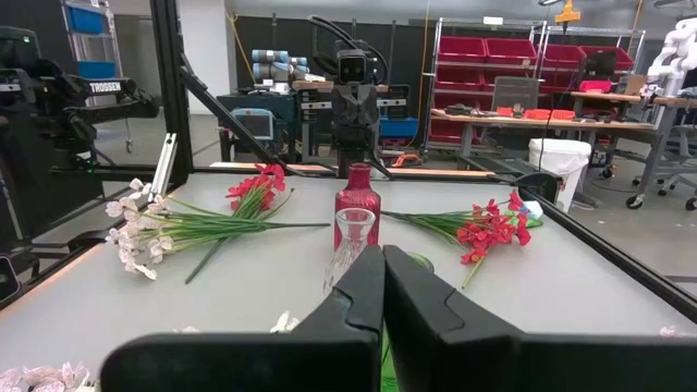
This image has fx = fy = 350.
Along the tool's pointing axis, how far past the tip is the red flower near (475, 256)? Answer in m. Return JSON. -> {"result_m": 0.320}
